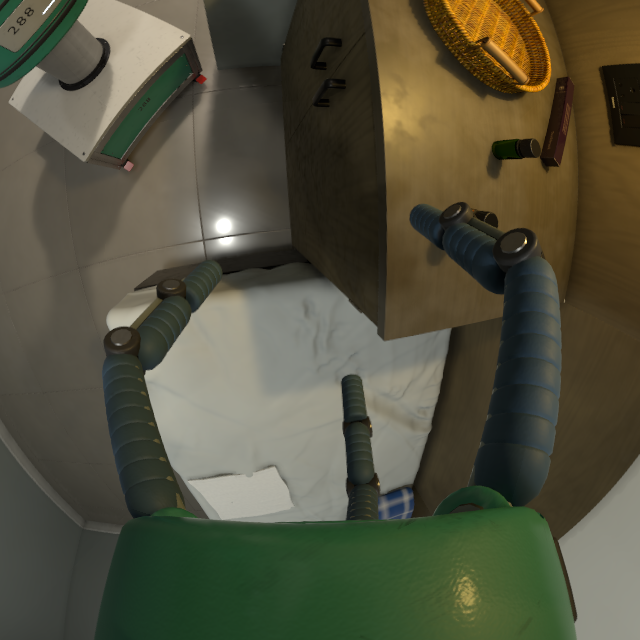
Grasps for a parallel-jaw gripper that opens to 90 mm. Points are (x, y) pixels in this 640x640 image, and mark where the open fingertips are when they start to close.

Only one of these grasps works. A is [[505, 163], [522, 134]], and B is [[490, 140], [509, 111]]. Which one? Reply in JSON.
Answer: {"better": "A", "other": "misses"}

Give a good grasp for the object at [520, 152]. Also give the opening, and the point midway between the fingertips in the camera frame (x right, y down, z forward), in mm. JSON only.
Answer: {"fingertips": [[510, 131], [518, 167]], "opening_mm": 45, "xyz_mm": [222, -195, 222]}

